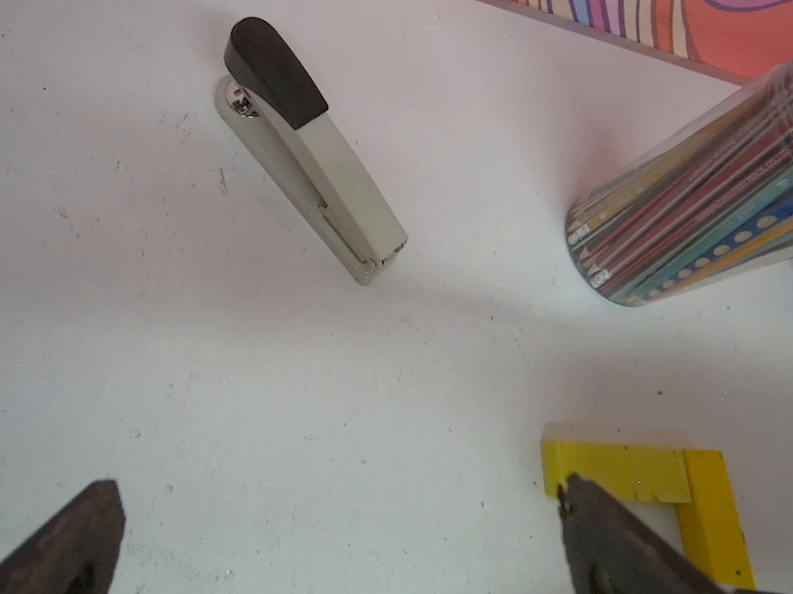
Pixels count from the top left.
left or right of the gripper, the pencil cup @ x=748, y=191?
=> I'd say right.
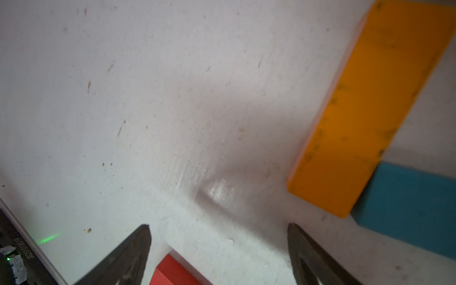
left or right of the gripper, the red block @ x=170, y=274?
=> I'd say left.
